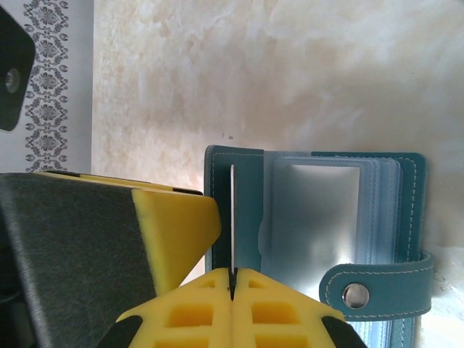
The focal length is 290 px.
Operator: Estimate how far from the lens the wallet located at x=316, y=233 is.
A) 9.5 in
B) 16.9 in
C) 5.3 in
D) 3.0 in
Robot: C
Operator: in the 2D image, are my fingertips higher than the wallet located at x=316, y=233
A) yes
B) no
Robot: B
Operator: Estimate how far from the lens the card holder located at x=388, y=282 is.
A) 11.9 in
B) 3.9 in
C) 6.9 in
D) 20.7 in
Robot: B
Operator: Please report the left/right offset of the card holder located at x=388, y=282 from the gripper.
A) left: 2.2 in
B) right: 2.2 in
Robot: B
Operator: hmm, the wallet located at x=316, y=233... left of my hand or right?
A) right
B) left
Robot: A
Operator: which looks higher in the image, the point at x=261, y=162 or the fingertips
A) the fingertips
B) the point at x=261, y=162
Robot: B
